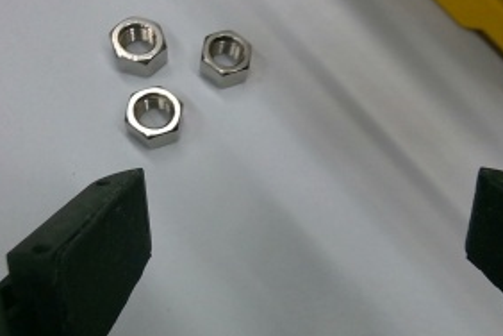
Question: How far off is the hex nut at (x=152, y=99) from whoever took this picture?
Answer: 15.6 centimetres

Question: Exceeds 4.1 centimetres in width: the hex nut at (x=152, y=99)? True or false?
Answer: false

